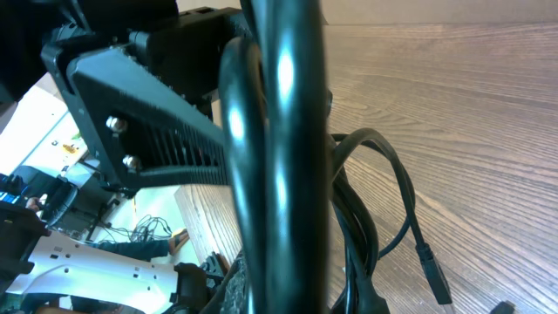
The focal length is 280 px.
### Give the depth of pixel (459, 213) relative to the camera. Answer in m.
0.409 metres

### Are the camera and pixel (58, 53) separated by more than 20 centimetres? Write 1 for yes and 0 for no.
0

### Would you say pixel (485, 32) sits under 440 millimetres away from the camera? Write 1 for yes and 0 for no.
0

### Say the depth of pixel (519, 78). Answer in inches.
18.3 inches

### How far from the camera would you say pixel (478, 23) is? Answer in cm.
58.2 centimetres

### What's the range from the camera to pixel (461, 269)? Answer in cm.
37.0 centimetres

